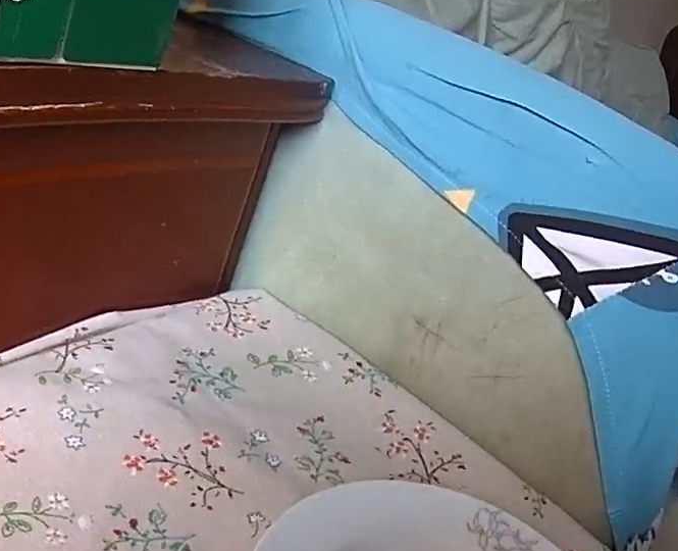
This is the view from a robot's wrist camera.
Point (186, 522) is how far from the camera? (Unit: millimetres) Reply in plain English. Relative to the camera, point (186, 522) sits at a depth of 335 mm.
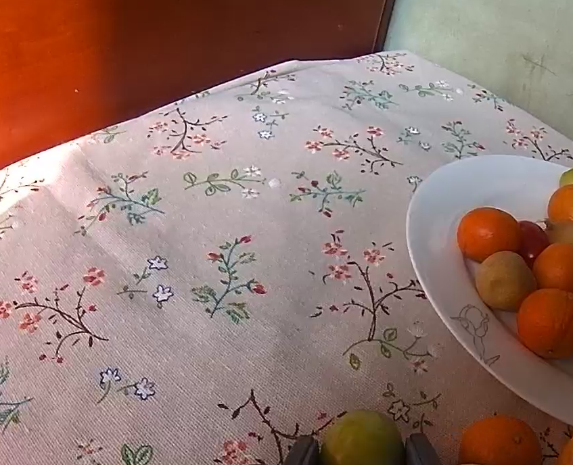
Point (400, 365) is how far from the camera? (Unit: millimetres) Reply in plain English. Relative to the camera, point (400, 365) sits at a depth of 194 mm.
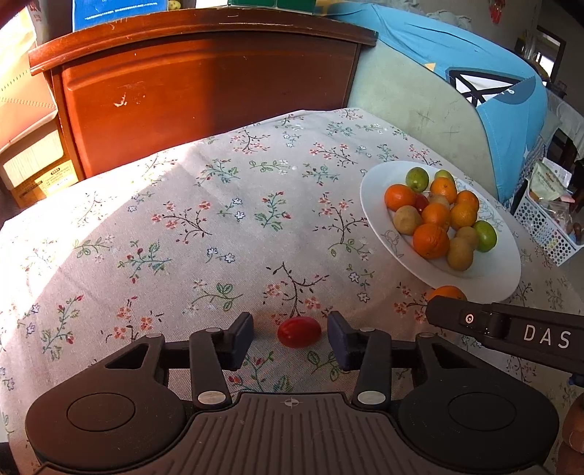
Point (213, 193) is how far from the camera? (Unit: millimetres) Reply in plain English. Relative to the camera, point (213, 193) sits at a depth of 248 mm.
